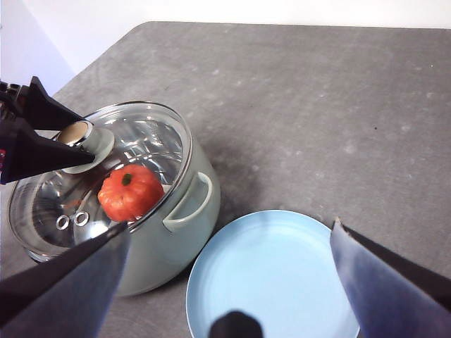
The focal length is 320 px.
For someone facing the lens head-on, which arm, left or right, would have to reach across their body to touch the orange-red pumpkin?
left
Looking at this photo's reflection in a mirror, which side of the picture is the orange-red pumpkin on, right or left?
right
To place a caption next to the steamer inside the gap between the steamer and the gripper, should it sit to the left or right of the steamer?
right
